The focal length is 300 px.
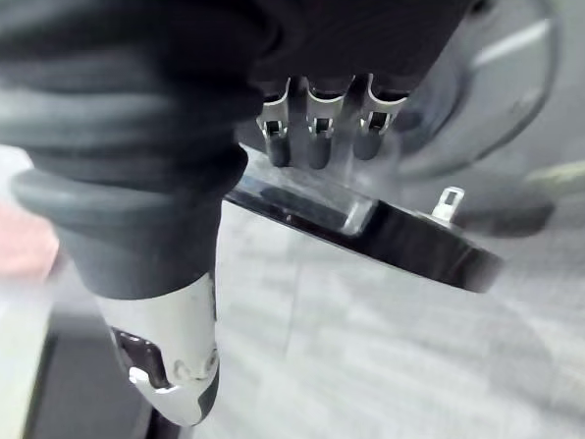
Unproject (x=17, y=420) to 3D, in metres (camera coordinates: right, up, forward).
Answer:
(-0.882, -0.644, 0.871)

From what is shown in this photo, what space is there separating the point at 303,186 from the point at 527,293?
0.499 m

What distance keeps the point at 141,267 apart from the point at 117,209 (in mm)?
18

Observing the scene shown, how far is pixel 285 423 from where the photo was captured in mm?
801

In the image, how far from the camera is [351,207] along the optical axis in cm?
14.0

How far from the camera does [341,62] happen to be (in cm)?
7.3

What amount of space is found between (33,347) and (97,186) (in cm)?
125.1

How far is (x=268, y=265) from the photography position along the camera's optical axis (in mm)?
1094

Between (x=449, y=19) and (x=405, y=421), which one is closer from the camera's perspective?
(x=449, y=19)

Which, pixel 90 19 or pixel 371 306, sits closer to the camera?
pixel 90 19

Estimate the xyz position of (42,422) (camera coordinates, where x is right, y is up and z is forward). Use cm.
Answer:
(-82.3, -66.9, 90.4)

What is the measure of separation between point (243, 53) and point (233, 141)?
0.020 meters

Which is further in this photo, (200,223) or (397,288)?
(397,288)

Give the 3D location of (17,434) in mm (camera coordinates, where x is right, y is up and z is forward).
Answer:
(-884, -690, 867)

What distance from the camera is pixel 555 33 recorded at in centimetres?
19.5

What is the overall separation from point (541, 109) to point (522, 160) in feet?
0.306

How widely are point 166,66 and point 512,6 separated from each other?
235mm

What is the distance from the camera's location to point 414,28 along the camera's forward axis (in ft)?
0.224

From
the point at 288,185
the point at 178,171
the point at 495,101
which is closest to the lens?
the point at 178,171

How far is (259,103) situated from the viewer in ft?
0.211

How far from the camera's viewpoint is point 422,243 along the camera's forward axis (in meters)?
0.111

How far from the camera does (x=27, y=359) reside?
0.904 meters

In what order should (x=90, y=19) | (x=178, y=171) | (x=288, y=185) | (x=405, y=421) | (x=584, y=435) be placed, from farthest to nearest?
(x=405, y=421) > (x=584, y=435) > (x=288, y=185) > (x=178, y=171) > (x=90, y=19)
